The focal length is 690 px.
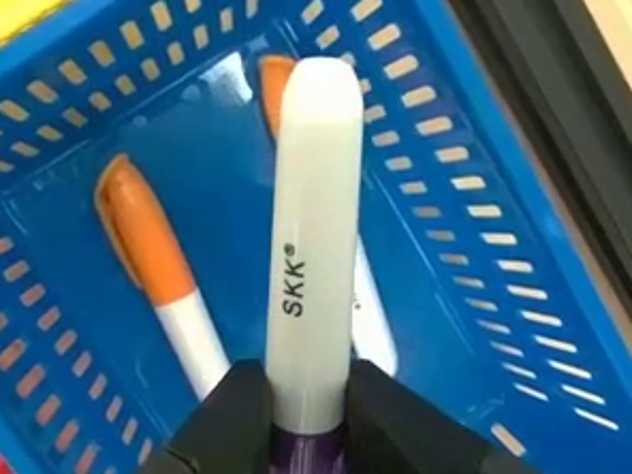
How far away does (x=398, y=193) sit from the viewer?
0.603ft

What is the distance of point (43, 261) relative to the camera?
17.2 centimetres

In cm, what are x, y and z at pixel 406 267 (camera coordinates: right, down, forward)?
(2.4, 0.9, 19.0)

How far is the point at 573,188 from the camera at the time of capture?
19.4 centimetres

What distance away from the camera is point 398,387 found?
0.095 m

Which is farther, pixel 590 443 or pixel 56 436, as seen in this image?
pixel 590 443

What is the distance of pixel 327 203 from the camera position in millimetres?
85

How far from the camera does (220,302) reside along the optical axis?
0.598ft

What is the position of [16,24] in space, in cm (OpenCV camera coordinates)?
(-5.2, -3.7, 11.7)

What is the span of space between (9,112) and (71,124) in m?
0.027

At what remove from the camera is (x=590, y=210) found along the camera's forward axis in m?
0.195

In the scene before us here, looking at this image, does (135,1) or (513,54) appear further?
(513,54)

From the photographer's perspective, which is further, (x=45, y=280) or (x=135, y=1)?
(x=45, y=280)

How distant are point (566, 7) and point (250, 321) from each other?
0.110m

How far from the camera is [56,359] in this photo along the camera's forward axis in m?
0.156

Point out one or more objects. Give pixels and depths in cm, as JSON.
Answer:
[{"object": "white marker", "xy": [314, 240], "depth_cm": 8.7}, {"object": "blue basket", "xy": [45, 220], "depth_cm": 17.2}]

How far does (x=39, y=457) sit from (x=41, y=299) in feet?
0.159

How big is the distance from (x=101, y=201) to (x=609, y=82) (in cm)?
12.8
